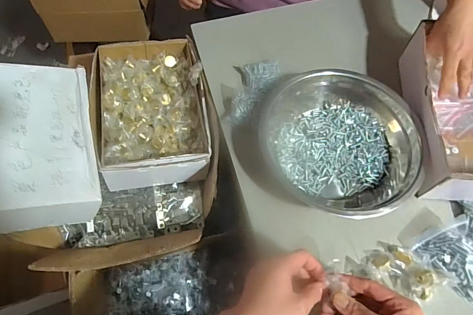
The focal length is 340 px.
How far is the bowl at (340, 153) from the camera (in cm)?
56.2
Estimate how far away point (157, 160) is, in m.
0.639
